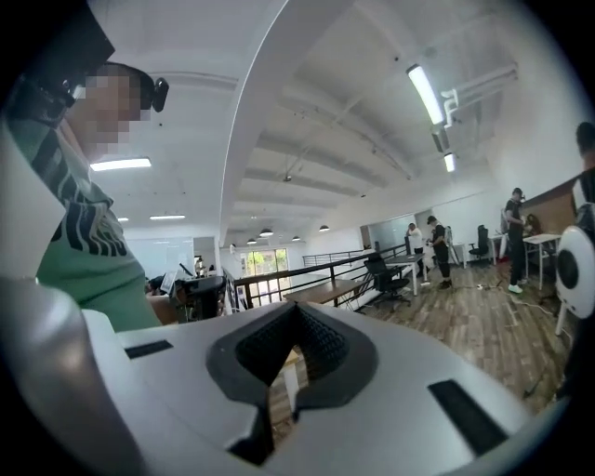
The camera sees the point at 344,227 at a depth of 6.60 m.
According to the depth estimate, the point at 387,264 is 2.76 m from the camera.
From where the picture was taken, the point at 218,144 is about 2.45 m away.
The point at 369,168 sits 4.08 m from the camera.
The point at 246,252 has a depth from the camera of 6.98 m.
